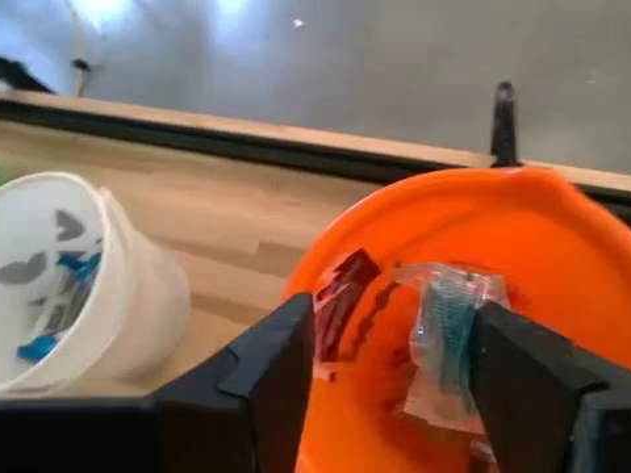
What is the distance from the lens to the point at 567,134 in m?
1.193

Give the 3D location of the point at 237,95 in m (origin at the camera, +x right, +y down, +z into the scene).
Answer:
(-0.297, -0.544, 1.667)

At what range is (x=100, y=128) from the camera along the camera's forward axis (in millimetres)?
474

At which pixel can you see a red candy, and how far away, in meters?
[343, 306], 0.232 meters

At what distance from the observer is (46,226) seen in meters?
0.352

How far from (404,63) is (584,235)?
145.6 centimetres

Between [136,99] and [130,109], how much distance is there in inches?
60.51

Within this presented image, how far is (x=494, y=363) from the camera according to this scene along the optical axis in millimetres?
81

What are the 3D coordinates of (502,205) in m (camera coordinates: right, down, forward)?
(0.088, -0.015, 0.194)

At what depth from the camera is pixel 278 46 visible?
1.707 metres

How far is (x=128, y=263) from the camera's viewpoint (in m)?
0.281

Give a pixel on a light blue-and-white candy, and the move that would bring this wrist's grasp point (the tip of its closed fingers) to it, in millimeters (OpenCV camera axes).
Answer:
[447,337], offset (15, 8, 0)

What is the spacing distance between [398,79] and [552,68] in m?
0.495

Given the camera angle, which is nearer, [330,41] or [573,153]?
[573,153]

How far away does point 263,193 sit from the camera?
391 mm

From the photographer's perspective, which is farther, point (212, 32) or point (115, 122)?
point (212, 32)

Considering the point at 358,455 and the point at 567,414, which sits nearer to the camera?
the point at 567,414

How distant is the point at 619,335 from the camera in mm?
176

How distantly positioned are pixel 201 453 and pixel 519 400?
0.181ft
